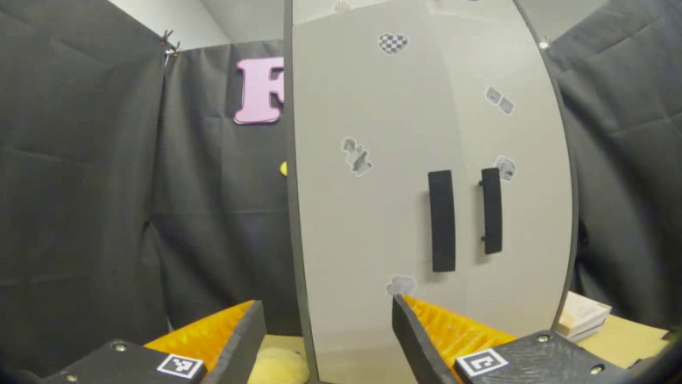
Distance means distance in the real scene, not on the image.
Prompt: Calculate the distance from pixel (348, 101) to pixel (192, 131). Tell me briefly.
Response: About 28.5 inches, straight-line.

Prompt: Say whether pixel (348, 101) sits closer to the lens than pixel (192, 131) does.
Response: Yes.

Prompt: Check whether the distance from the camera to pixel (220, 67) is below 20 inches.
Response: No.

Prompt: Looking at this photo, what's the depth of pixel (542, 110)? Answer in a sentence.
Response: I'd estimate 11.2 inches.

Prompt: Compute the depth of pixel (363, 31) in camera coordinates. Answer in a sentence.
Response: I'd say 12.0 inches.

